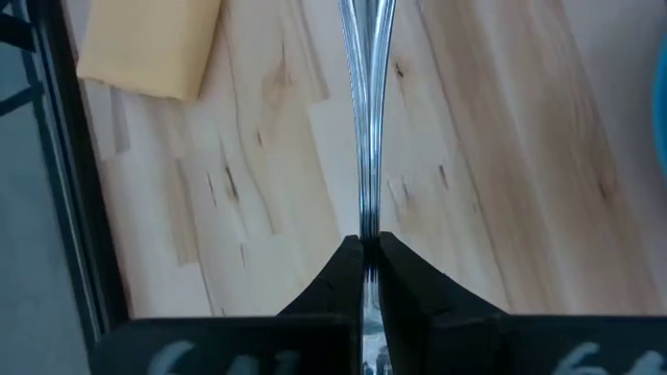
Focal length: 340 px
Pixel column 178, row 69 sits 26.1 centimeters from the camera.
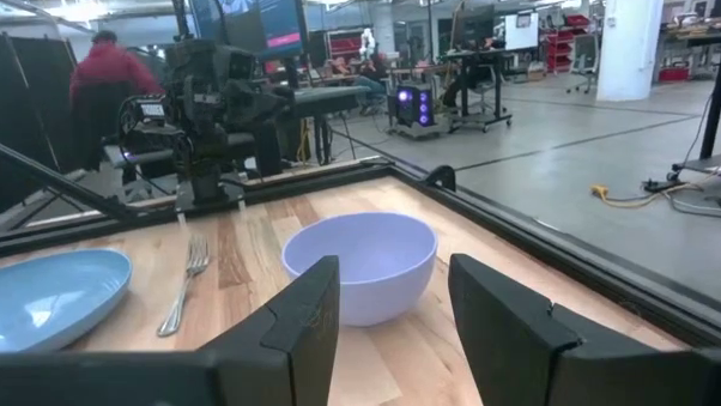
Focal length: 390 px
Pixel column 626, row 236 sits 221.7 centimeters from the camera.
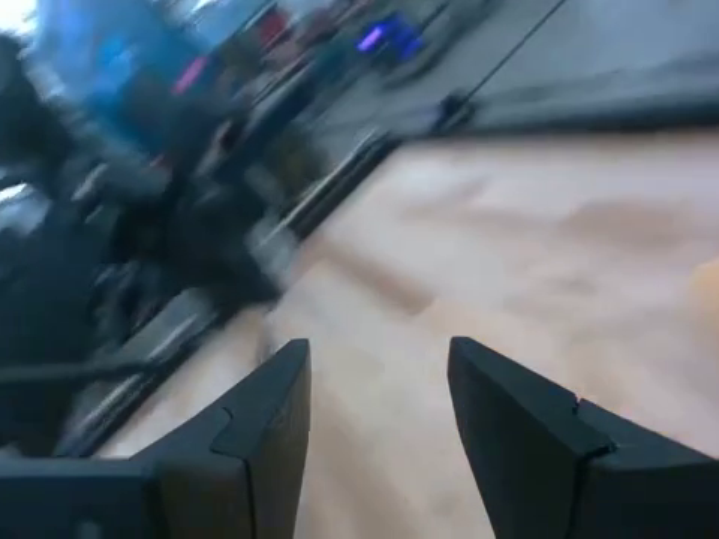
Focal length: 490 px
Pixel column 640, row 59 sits 227.2 centimeters from the camera.
